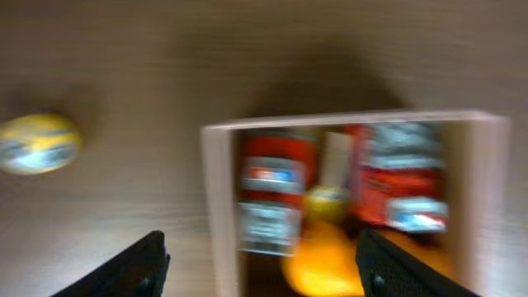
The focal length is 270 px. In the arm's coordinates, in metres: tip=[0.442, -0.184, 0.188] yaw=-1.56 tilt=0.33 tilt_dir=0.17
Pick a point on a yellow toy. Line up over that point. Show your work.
Yellow toy: at (39, 136)
Where the gripper would land: (271, 172)
Offset right in the image ~ -0.221 m
Offset up in the image ~ 0.022 m
Image right, in the arm's axes = (cos(yaw), sin(yaw)) = (cos(-1.56), sin(-1.56)) = (0.011, -1.000)
Image up, in the arm's axes = (-sin(yaw), cos(yaw)) = (1.000, 0.011)
Move = offset right * image right + offset up * image up = -0.221 * (0.011, -1.000) + 0.022 * (1.000, 0.011) = (0.020, 0.221) m
New position = tip + move = (0.442, -0.184) + (0.020, 0.221) = (0.462, 0.037) m
Length of the move = sqrt(0.020**2 + 0.221**2) = 0.222 m
Lined up before moving (within 0.02 m)? 0.222 >= 0.02, so no
